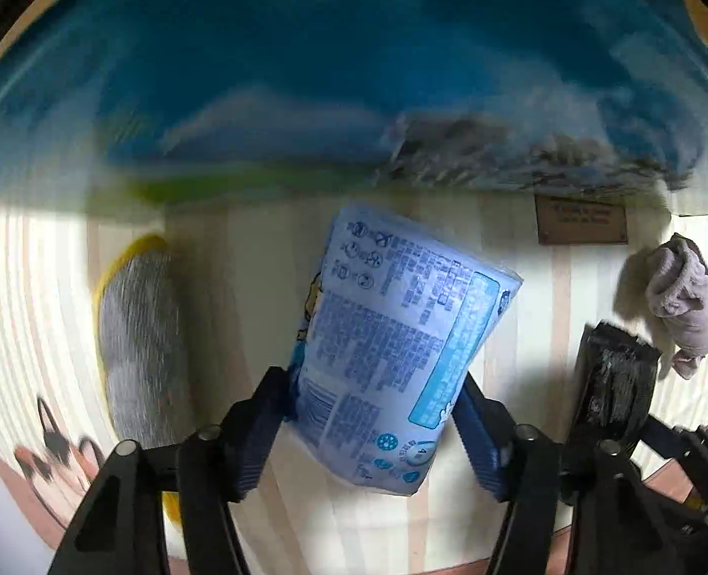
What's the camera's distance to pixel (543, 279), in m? Pixel (543, 279) sits about 0.103 metres away.
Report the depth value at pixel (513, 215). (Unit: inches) Pixel (513, 215) sits about 4.0 inches away.
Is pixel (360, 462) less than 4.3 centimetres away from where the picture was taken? no
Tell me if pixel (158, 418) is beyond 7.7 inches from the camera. no
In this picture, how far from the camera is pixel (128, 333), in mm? Estimated at 97 millimetres.
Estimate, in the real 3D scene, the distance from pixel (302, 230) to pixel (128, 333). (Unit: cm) Approximately 8.2 centimetres.
